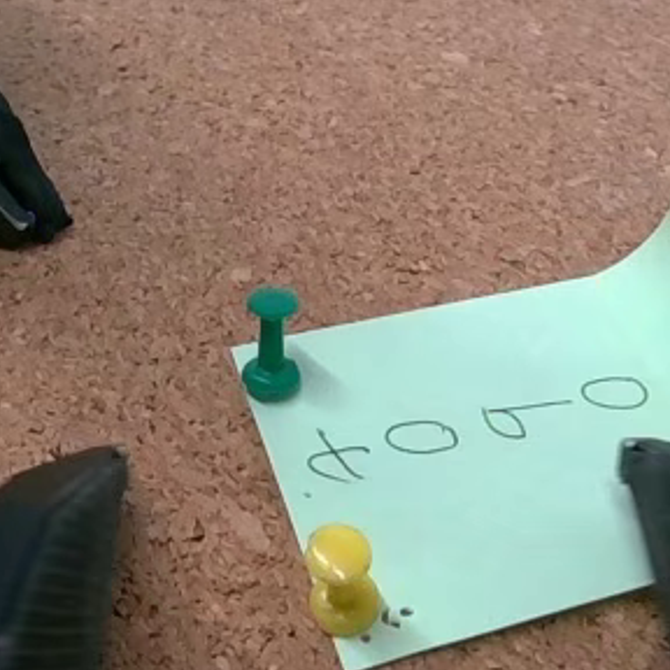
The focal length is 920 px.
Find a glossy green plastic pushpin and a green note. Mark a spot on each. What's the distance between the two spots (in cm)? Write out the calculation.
Glossy green plastic pushpin: at (268, 378), depth ≈ 12.1 cm
Green note: at (454, 431), depth ≈ 11.9 cm
Gap in the image plane ≈ 2.5 cm
Depth gap = 12.1 - 11.9 = 0.2 cm
Distance = √(gap in the image plane² + depth gap²) = √(2.5² + 0.2²) = 2.5 cm
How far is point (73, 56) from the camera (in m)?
0.185
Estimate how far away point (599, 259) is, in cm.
14.7
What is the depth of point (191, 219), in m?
0.149
